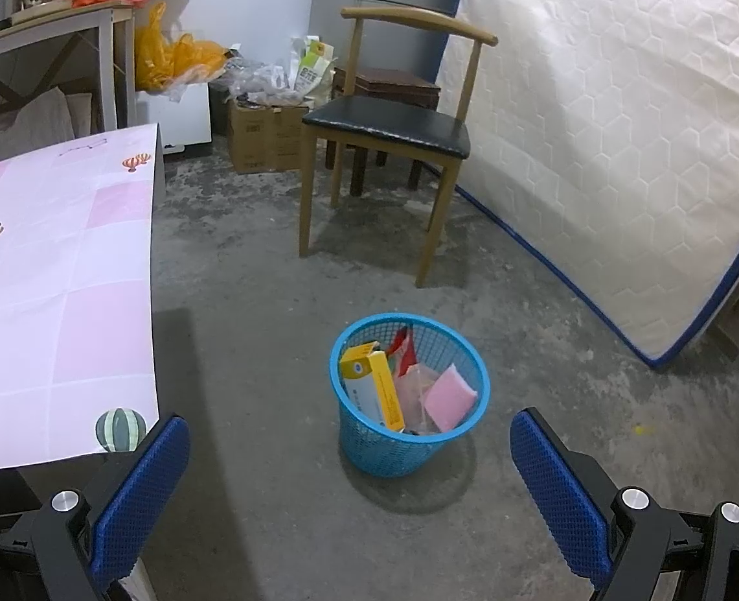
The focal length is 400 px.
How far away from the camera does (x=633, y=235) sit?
995mm

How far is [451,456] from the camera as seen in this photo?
2.365 ft

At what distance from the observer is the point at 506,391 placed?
2.847ft

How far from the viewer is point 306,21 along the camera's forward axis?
1.791 metres

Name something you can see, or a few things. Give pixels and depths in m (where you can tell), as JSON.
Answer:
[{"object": "pink packet", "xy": [449, 397], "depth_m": 0.614}, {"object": "mattress", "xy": [638, 107], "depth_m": 0.877}, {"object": "wooden chair", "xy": [392, 133], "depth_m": 0.843}, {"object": "yellow box", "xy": [377, 387], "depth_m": 0.535}, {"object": "blue mesh trash basket", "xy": [409, 438]}]

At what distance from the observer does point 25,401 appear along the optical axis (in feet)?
0.556

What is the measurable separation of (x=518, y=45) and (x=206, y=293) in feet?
4.476

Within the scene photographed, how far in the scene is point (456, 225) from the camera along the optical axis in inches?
55.85

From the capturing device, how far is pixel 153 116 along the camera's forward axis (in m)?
1.381

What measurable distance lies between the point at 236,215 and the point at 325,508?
3.167 feet

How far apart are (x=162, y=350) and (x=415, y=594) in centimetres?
70.5

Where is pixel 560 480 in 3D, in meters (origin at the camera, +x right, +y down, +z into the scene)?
(0.045, 0.042, 0.079)

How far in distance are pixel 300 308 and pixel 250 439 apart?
370 mm

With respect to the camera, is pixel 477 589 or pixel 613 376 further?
pixel 613 376

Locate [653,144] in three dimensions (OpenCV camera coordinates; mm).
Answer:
(825, -454, 871)

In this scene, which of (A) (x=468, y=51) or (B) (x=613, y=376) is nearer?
(B) (x=613, y=376)

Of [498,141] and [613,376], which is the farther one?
[498,141]

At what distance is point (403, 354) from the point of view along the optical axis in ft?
2.112
